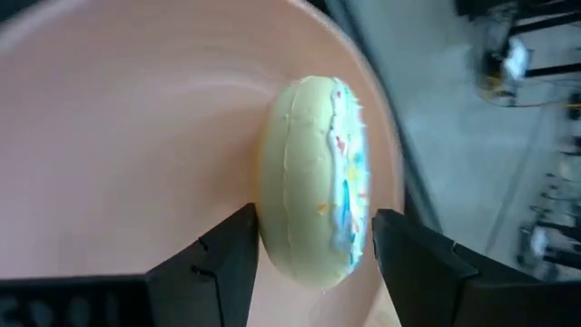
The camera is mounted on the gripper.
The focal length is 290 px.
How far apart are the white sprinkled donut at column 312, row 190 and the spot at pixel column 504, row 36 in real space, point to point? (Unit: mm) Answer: 3276 millimeters.
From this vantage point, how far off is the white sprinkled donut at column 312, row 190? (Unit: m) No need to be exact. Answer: 0.09 meters.
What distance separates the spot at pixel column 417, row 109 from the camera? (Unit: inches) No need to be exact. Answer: 73 inches.
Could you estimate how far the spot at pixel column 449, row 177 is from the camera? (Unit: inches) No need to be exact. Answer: 88 inches.
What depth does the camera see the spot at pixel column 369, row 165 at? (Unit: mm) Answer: 180 millimeters.
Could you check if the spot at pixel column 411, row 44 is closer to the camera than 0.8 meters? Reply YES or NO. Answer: NO.
